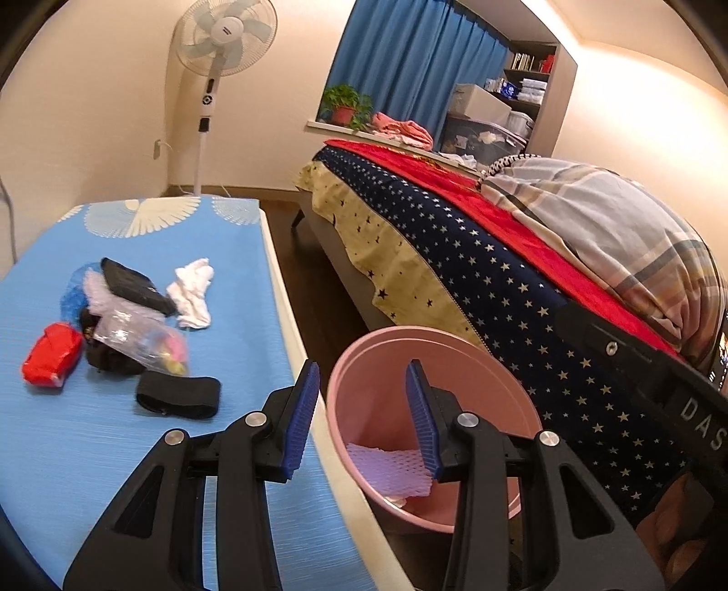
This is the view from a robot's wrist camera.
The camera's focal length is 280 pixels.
> Would you say the surface at column 251, row 300 is behind the surface at column 431, row 430, depth-wise, from the camera's view?
A: No
B: Yes
B
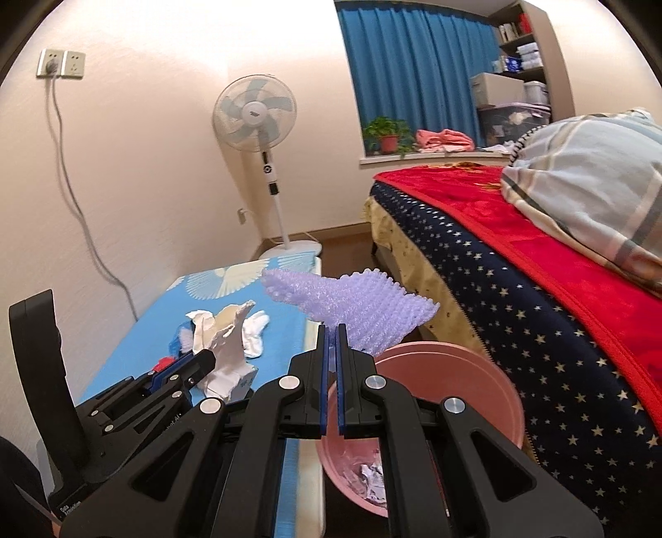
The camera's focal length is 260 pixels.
> Would you say the surface at column 429, row 267 is behind the surface at column 273, row 345, depth-wise, from the camera's view?
A: Yes
B: No
A
